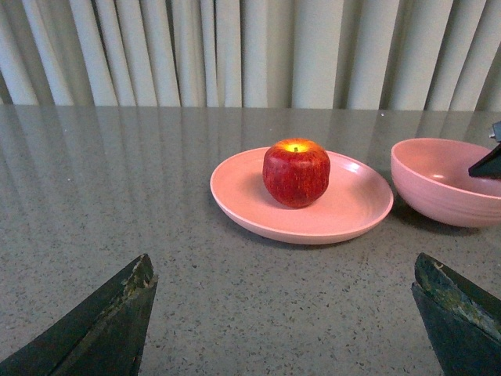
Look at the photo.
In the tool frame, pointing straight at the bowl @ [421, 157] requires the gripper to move down.
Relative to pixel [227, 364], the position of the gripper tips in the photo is higher.
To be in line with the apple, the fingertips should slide 3.6 centimeters to the right.
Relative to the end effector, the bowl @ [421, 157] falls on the right.
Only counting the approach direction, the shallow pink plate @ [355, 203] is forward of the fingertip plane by 21.7 centimeters.
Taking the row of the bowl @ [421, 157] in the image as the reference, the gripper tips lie below it.
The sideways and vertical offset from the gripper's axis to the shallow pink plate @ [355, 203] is 10.9 centimeters to the right and 11.5 centimeters down.
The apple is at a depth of 30.2 centimeters.
